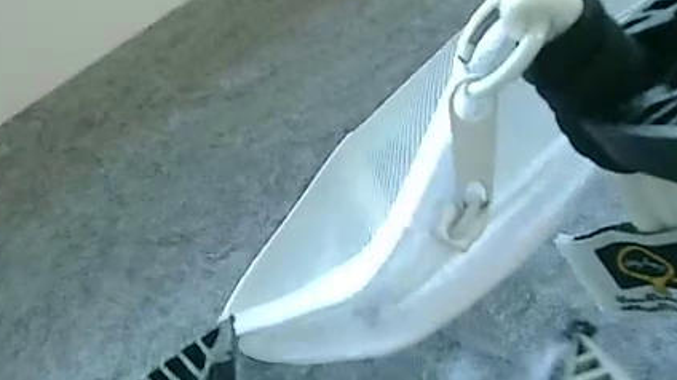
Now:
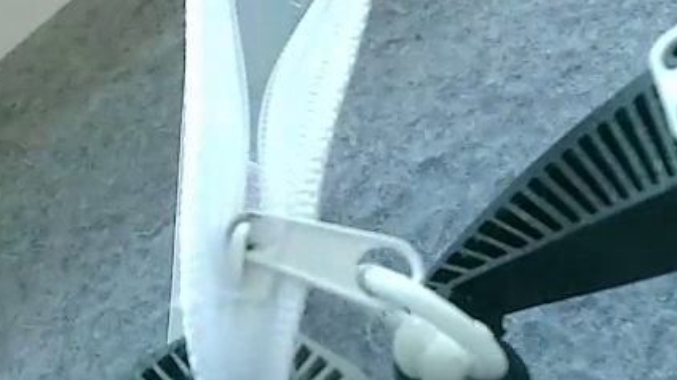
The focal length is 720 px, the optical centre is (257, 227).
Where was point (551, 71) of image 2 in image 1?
hidden
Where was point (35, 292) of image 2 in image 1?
[99, 298]
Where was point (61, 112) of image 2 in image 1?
[139, 128]
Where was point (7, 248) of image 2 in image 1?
[75, 252]
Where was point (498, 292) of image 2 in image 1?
moved
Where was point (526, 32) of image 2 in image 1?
hidden
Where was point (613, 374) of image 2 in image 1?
out of view
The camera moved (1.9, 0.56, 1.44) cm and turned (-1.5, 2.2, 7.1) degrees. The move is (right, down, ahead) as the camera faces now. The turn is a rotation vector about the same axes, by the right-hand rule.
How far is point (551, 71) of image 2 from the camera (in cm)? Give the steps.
Same point in image 1: hidden, so can't triangulate
Depth: about 30.5 cm
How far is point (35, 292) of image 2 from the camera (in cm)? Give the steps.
Same point in image 1: (99, 298)
Lens distortion: small
With the camera's turn undone = (99, 298) rotated by (1.5, -2.2, -7.1) degrees = (79, 300)
Shift in x = 79 - 35 = 44 px
Pixels from centre = 79 - 257 = -178 px
Depth = (focal length * move right - pixels from centre * move ahead) / shift = (720 * 1.9 - (-178) * 1.44) / 44 = (1368 - (-256.32)) / 44 = 1624.32 / 44 = 36.9 cm
